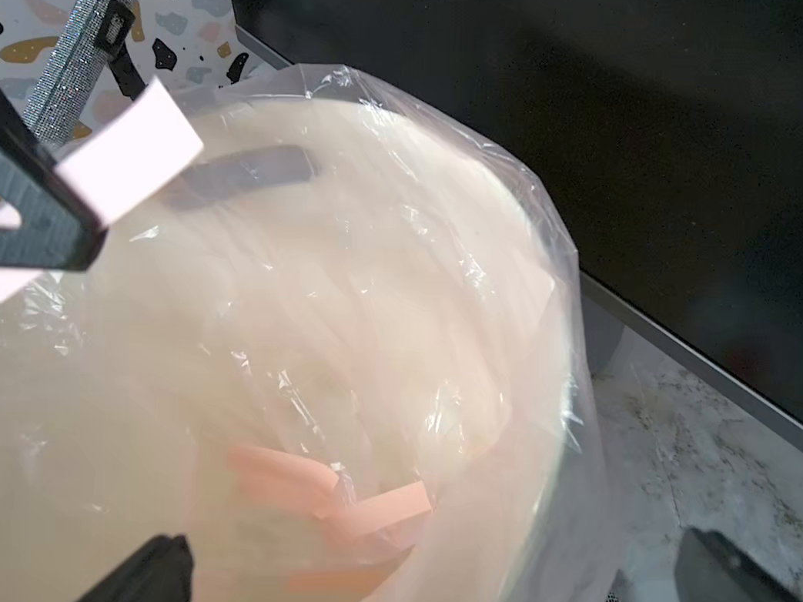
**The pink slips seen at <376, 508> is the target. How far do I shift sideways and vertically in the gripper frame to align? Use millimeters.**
Left by 45 mm; down by 215 mm.

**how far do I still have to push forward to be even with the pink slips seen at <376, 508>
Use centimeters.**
18.8 cm.

